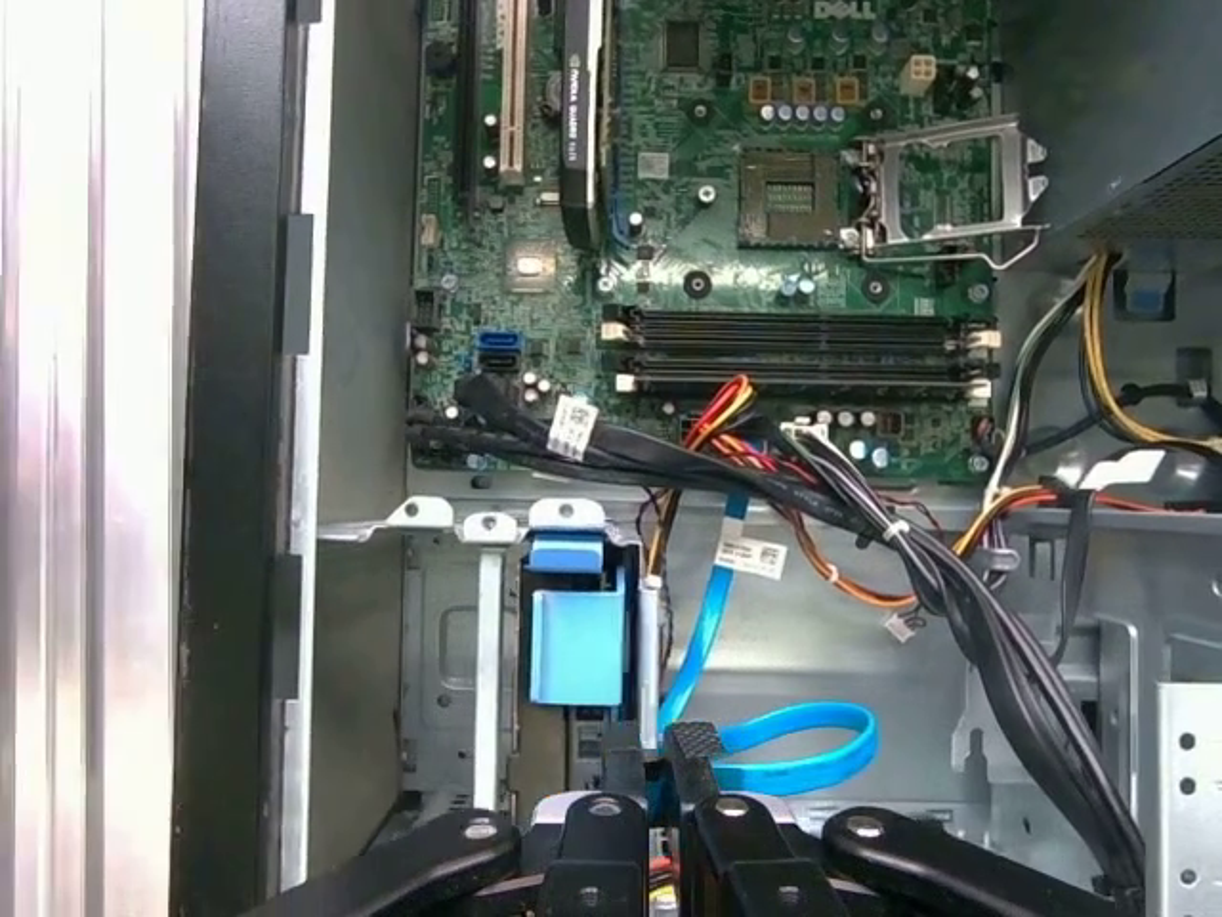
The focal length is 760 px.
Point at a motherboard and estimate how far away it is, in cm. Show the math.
Position in the image: (652, 209)
Edges: (418, 224), (971, 241)
Span in the image = √((971 − 418)² + (241 − 224)²) = 553 px
Real span ≈ 22.8 cm
Depth = focal length × real span ÷ span in the image = 760 × 22.8 ÷ 553 = 31.3 cm
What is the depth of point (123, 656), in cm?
33.7
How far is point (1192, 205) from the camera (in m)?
0.254
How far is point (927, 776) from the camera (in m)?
0.326
